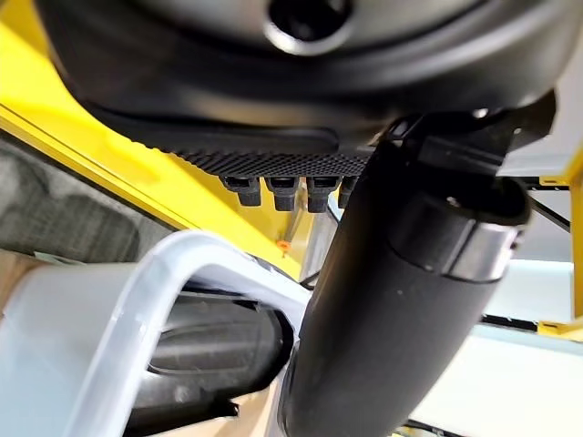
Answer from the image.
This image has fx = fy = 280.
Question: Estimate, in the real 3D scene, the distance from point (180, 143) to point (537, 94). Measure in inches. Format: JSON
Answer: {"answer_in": 2.8}

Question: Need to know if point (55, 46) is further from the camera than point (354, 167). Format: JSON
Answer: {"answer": false}

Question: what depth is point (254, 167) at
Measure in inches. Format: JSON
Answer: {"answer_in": 3.6}

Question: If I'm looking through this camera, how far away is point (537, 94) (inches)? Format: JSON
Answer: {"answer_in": 1.9}

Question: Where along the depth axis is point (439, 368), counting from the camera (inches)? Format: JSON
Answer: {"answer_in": 2.7}

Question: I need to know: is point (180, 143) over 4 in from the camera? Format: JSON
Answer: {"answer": false}

